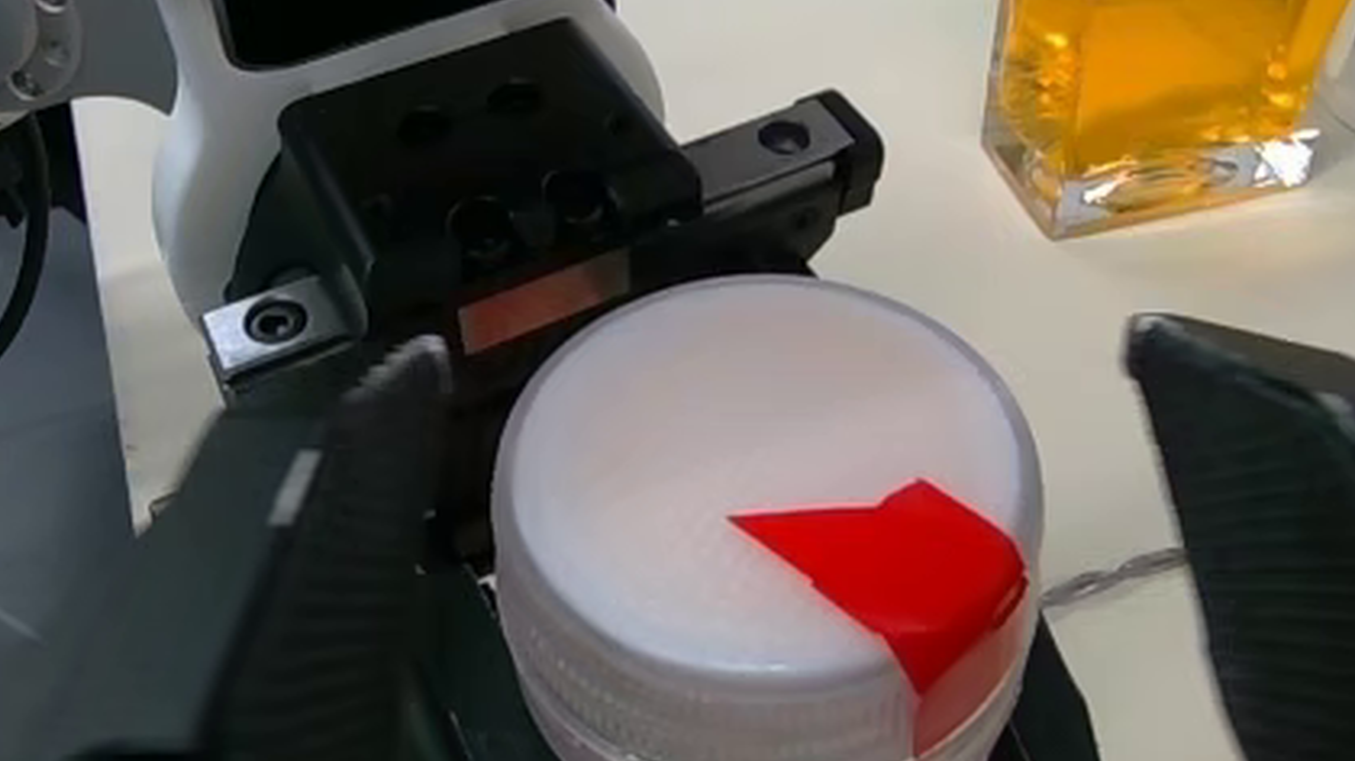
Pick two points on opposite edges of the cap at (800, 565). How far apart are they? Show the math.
Physical size ≈ 3.4 cm
Edges: (498, 565), (1037, 565)
Apparent size = 1037 - 498 = 539 px
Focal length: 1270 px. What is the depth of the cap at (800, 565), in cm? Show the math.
Distance from the camera = focal length · physical size / apparent size = 1270 · 3.4 / 539 = 8.0 cm
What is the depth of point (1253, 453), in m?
0.086
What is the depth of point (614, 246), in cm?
12.4
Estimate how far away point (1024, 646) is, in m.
0.082
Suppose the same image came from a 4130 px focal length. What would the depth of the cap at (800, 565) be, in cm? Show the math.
Distance from the camera = focal length · physical size / apparent size = 4130 · 3.4 / 539 = 26.1 cm
